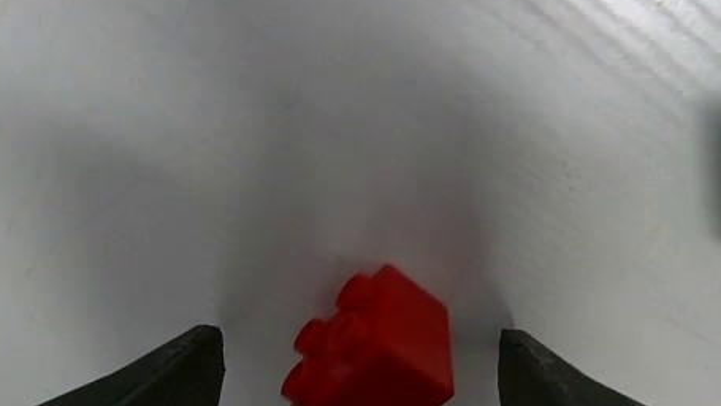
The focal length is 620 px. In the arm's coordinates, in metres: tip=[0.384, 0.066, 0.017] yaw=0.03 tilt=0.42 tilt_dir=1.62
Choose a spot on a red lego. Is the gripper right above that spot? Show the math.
Red lego: at (371, 375)
Going straight down, the gripper lands at: (357, 344)
Offset right in the image ≈ 0.004 m
Offset up in the image ≈ 0.011 m, ignoring height (the point only appears below the landing spot because of the viewpoint)
Image right, in the arm's axes = (cos(yaw), sin(yaw)) = (cos(0.03), sin(0.03)) = (1.000, 0.030)
Image up, in the arm's axes = (-sin(yaw), cos(yaw)) = (-0.030, 1.000)
Move = offset right * image right + offset up * image up = 0.004 * (1.000, 0.030) + 0.011 * (-0.030, 1.000) = (0.004, 0.011) m
New position = tip + move = (0.384, 0.066) + (0.004, 0.011) = (0.388, 0.077) m
Length of the move = sqrt(0.004^2 + 0.011^2) = 0.012 m
Lined up (within 0.02 m)? 0.012 < 0.02, so yes
